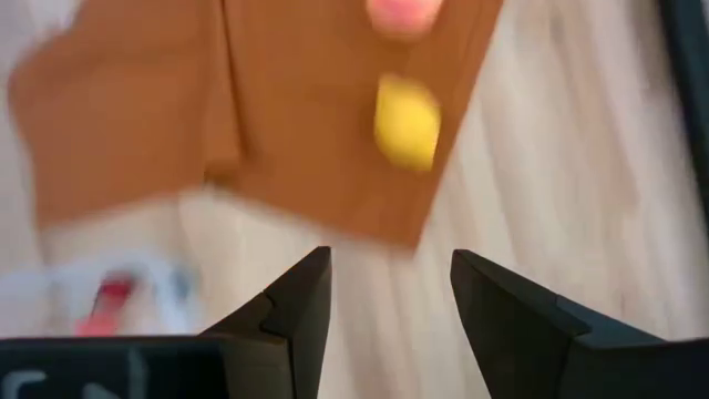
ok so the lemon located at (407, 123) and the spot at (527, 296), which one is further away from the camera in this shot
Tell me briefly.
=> Farther: the lemon located at (407, 123)
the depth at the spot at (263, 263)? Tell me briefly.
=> It's 0.294m away.
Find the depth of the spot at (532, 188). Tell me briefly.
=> It's roughly 0.269m from the lens.
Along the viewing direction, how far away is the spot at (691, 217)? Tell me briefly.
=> Close to 0.258m.
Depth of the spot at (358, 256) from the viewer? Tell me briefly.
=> 0.285m or so.
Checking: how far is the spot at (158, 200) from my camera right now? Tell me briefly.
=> Maybe 0.300m.
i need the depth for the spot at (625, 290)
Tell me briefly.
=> 0.265m, roughly.
